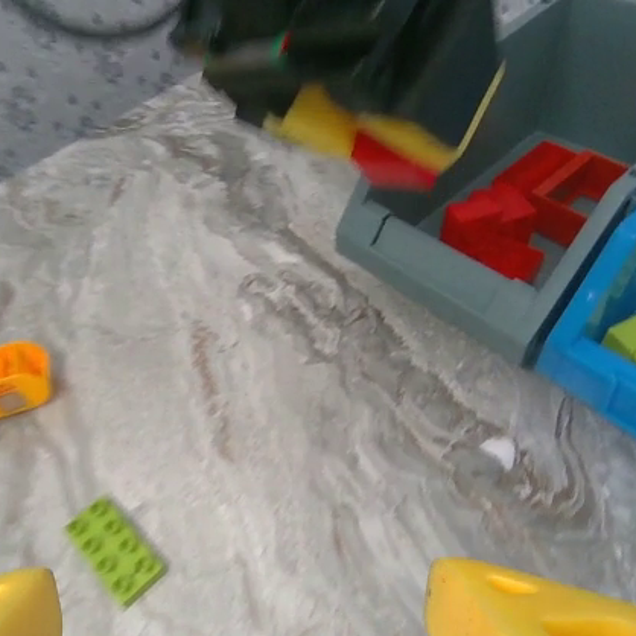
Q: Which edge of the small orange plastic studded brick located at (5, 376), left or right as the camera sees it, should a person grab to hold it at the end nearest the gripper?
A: right
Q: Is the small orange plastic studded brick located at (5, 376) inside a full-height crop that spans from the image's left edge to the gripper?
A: yes
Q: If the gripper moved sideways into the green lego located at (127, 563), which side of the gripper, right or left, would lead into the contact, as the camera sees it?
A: left
